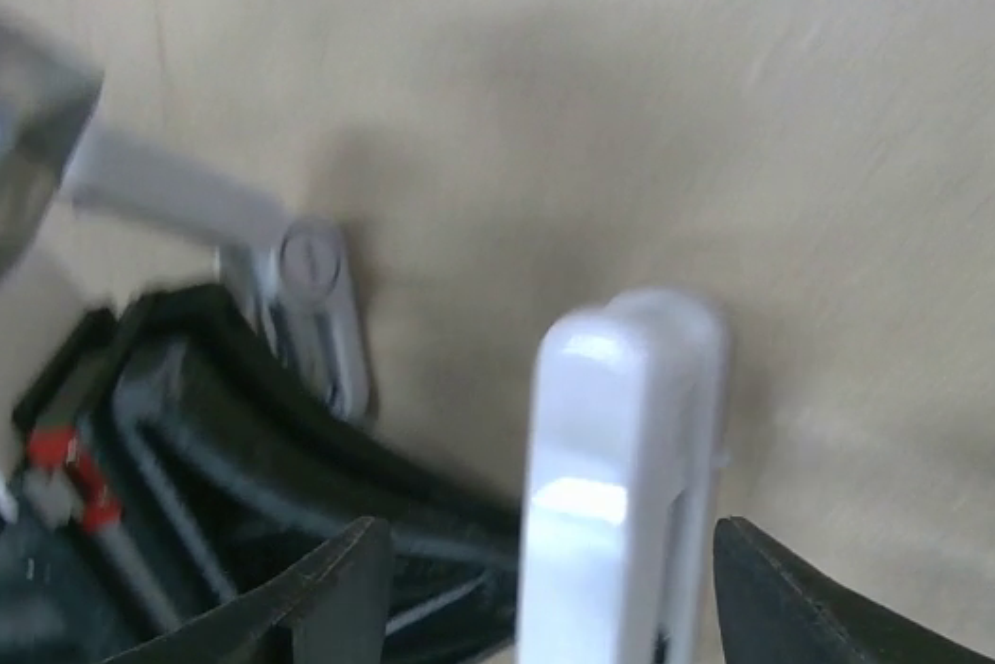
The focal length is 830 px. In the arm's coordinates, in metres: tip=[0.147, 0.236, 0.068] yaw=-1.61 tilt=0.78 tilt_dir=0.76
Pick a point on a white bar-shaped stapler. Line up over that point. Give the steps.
White bar-shaped stapler: at (630, 375)
Going straight down, the gripper lands at: (606, 498)
Offset right in the picture ≈ 0.004 m
Offset up in the picture ≈ 0.025 m
Picture right, in the arm's axes = (cos(yaw), sin(yaw)) = (cos(-1.61), sin(-1.61)) = (-0.039, -0.999)
Picture up, in the arm's axes = (-sin(yaw), cos(yaw)) = (0.999, -0.039)
Move = offset right × picture right + offset up × picture up = 0.004 × (-0.039, -0.999) + 0.025 × (0.999, -0.039) = (0.025, -0.005) m
New position = tip + move = (0.147, 0.236) + (0.025, -0.005) = (0.172, 0.231) m
Length of the move = √(0.025² + (-0.005)²) = 0.025 m
Already lined up (within 0.02 m)? 0.025 ≥ 0.02, so no
